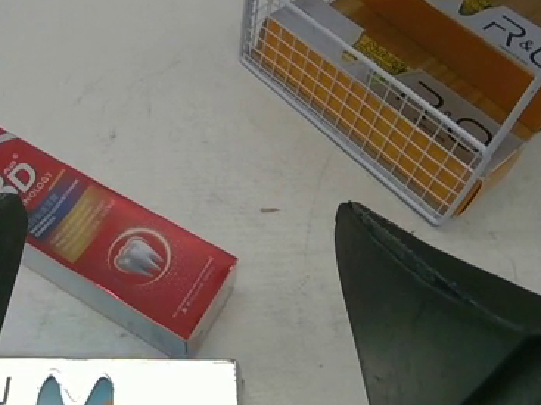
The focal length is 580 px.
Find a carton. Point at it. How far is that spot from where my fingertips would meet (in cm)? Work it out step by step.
Where the fingertips would meet: at (177, 213), depth ~ 14.9 cm
Carton: at (156, 279), depth ~ 31.1 cm
Ahead = object depth - fingertip depth = 31.1 - 14.9 = 16.2 cm
Right of the fingertips ~ -1.7 cm
Down from the fingertips ~ 5.4 cm
Distance = sqrt(ahead**2 + right**2 + down**2) = sqrt(16.2**2 + (-1.7)**2 + 5.4**2) = 17.2 cm
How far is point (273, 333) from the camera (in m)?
0.335
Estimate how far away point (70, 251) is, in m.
0.320
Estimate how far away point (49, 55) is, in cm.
46.6
